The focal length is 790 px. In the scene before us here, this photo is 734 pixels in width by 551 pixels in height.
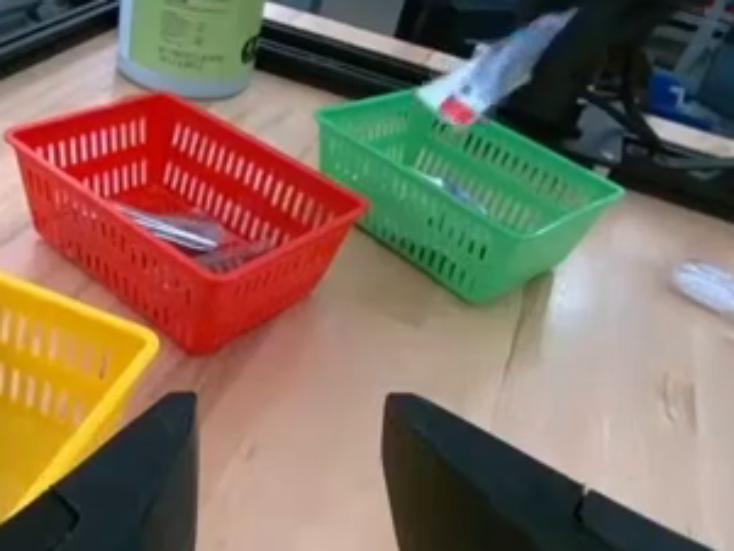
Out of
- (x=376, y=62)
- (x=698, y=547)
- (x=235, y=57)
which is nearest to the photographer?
(x=698, y=547)

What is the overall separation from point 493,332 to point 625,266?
0.138 metres

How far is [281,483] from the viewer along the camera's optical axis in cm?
31.0

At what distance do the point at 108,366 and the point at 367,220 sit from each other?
8.91 inches

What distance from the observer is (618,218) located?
58.8cm

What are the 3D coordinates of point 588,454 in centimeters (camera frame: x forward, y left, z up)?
(37.4, -9.7, -8.1)

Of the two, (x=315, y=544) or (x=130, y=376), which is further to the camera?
(x=315, y=544)

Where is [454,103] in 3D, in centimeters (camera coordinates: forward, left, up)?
(53.8, -5.4, 11.2)

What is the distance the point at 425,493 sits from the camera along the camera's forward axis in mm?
91

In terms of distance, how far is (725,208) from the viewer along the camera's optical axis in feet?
2.053

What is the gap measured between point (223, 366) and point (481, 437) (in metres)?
0.275

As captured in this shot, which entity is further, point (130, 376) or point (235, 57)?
point (235, 57)

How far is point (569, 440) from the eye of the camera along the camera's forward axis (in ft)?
1.242

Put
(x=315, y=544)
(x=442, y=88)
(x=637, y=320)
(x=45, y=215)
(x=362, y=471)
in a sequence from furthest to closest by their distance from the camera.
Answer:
1. (x=442, y=88)
2. (x=637, y=320)
3. (x=45, y=215)
4. (x=362, y=471)
5. (x=315, y=544)

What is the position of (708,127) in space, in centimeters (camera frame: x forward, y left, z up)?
(235.0, -90.8, 39.9)

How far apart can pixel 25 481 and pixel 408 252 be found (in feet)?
0.848

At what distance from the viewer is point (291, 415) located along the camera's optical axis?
0.342 metres

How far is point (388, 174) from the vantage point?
450 mm

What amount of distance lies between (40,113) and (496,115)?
346 millimetres

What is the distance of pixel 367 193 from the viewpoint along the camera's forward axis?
0.466m

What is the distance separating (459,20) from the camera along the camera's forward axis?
8.599 feet

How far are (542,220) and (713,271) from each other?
0.121m

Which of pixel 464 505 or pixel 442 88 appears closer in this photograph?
pixel 464 505
